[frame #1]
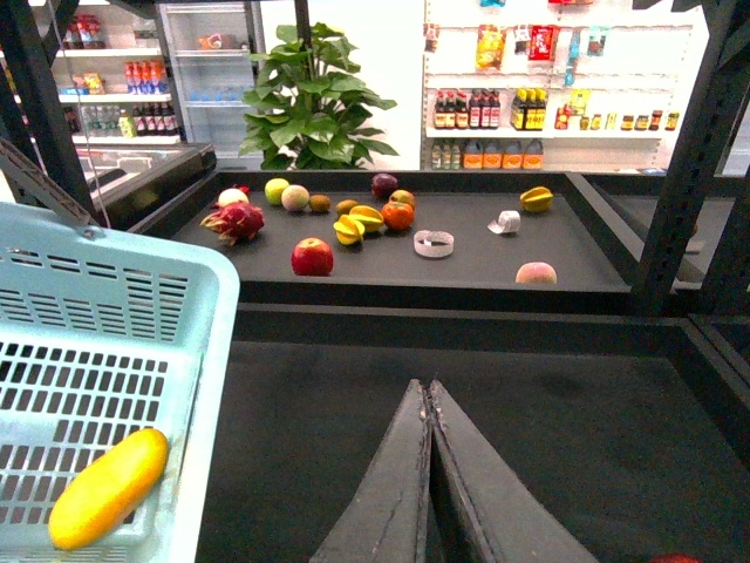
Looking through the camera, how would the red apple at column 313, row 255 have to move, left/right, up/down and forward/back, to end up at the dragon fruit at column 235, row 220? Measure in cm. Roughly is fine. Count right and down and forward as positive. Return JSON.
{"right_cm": -22, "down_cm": -10, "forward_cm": 17}
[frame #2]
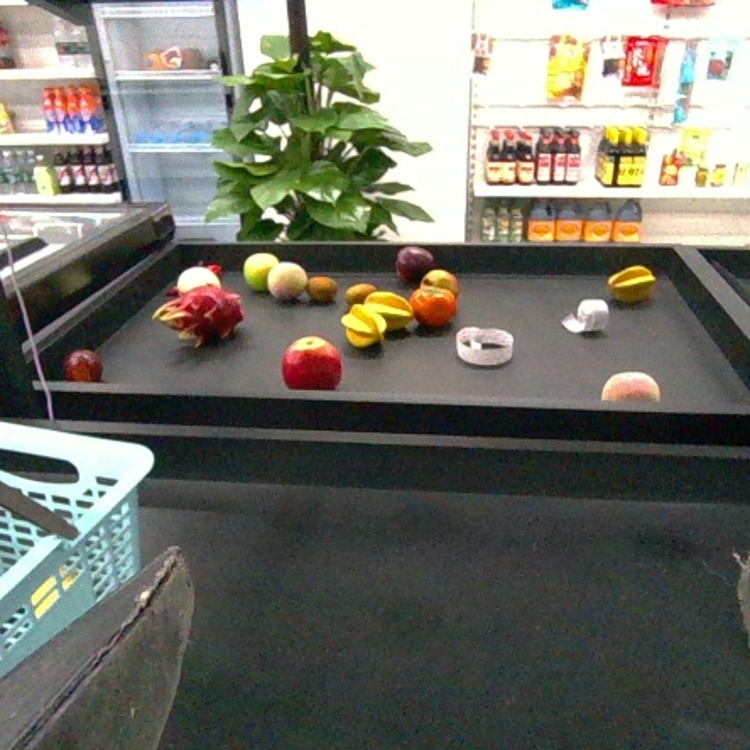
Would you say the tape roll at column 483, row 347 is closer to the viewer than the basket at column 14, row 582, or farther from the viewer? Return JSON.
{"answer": "farther"}
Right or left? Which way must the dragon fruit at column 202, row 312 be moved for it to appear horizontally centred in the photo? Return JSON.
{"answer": "right"}
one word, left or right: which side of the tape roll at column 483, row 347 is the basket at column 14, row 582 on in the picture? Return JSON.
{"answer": "left"}
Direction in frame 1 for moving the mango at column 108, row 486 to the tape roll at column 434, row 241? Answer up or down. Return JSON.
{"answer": "up"}
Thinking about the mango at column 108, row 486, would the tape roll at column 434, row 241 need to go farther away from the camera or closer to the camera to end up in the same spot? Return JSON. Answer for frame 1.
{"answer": "closer"}
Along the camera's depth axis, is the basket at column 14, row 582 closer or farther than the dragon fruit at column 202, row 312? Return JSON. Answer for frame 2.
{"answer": "closer"}
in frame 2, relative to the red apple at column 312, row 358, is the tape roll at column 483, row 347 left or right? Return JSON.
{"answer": "right"}
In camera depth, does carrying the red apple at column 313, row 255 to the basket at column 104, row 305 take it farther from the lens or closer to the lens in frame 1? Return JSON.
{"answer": "closer"}
